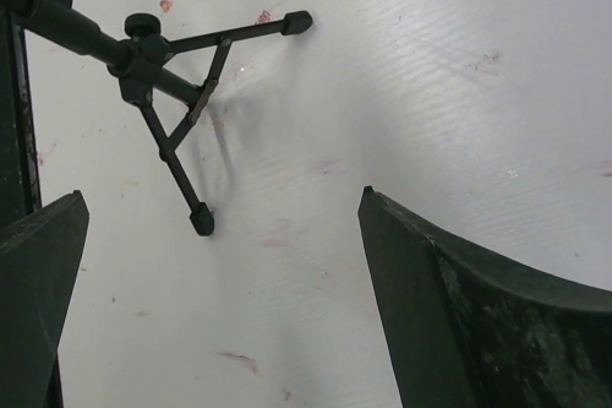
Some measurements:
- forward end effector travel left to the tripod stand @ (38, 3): 10 centimetres
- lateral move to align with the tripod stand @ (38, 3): Left by 8 centimetres
